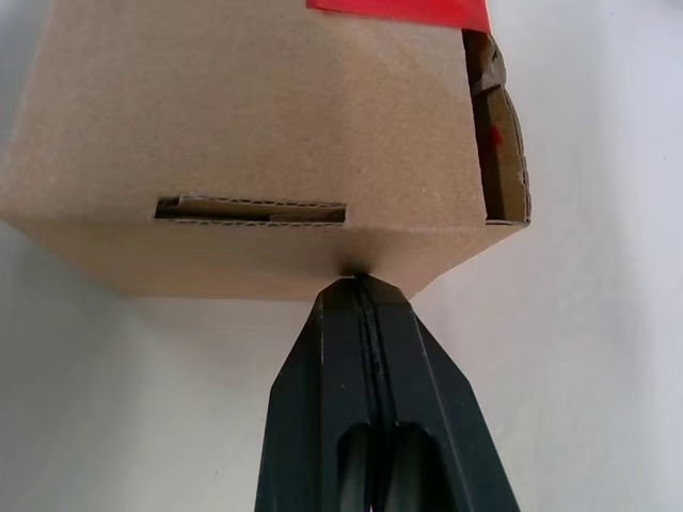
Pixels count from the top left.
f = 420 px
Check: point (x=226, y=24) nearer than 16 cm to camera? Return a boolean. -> True
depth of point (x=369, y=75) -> 8.1 cm.
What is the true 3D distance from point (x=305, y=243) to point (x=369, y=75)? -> 3.5 cm.
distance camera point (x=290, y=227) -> 7.1 cm.
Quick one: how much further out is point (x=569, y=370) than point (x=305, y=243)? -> 5.6 cm.
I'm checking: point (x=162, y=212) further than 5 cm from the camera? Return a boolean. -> True
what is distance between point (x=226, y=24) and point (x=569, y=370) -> 13.7 cm.
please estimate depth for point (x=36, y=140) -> 6.7 cm.
